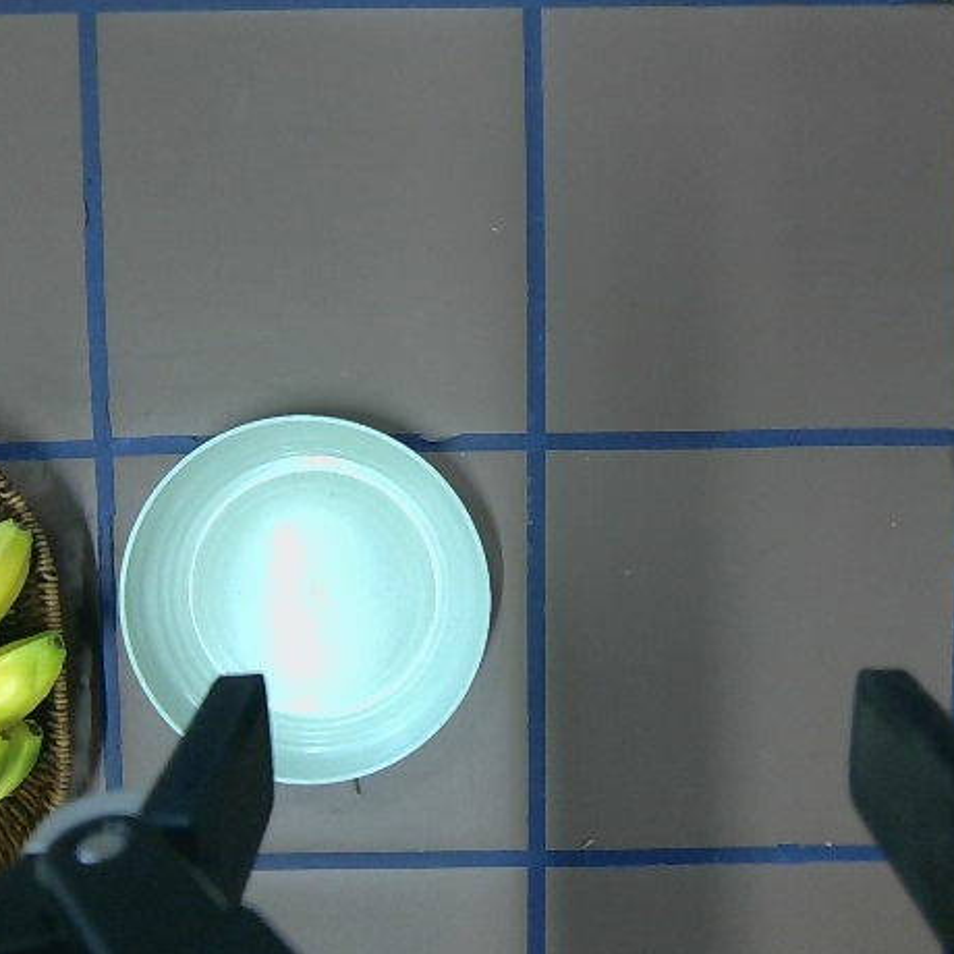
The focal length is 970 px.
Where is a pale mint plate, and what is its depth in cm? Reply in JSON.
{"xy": [303, 554], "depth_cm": 53.4}
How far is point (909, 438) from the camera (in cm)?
53.4
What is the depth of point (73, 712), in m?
0.55
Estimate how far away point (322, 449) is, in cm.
52.4
